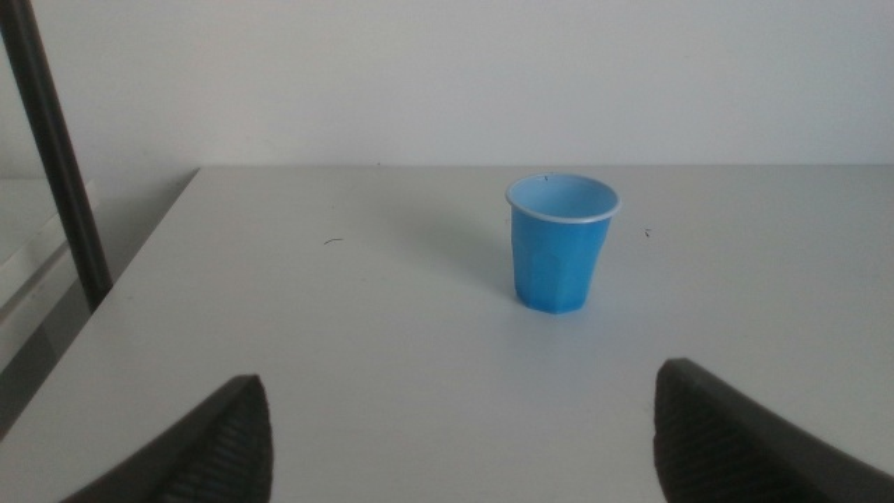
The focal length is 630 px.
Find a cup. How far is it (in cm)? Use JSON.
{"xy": [560, 241], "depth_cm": 37.9}
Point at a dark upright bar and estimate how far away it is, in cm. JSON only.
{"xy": [57, 154], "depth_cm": 39.5}
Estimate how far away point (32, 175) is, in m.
0.622
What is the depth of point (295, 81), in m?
0.591
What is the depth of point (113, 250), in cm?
67.8
